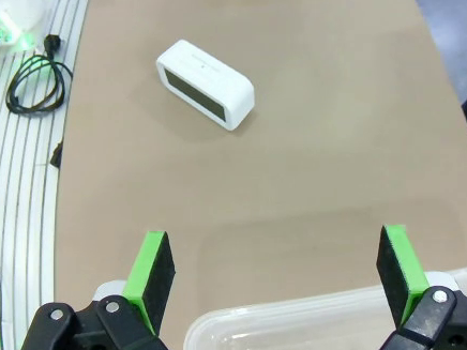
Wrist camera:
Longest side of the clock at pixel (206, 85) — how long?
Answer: approximately 14.0 cm
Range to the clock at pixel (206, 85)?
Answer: approximately 48.2 cm
